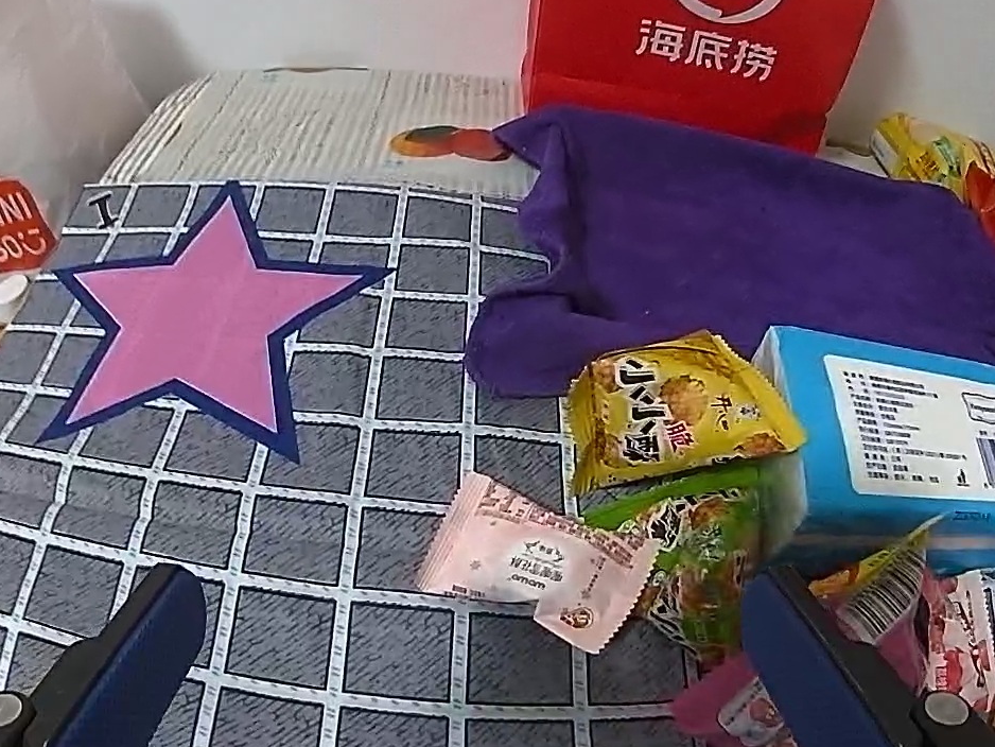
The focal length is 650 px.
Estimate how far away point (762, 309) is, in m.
0.334
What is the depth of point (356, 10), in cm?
45.8
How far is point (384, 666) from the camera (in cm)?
20.6
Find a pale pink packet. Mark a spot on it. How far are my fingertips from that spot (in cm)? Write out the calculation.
Where the fingertips would meet: pixel (473, 553), depth ≈ 13.1 cm
Pale pink packet: pixel (500, 545), depth ≈ 22.3 cm
Ahead = object depth − fingertip depth = 22.3 − 13.1 = 9.2 cm
Right of the fingertips ≈ 0.9 cm
Down from the fingertips ≈ 2.2 cm
Straight-line distance = √(ahead² + right² + down²) = √(9.2² + 0.9² + 2.2²) = 9.5 cm
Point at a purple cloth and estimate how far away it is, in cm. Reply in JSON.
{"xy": [665, 229], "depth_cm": 37.1}
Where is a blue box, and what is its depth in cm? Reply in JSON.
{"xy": [912, 435], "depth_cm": 21.4}
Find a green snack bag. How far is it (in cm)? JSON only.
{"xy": [700, 521], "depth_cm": 20.7}
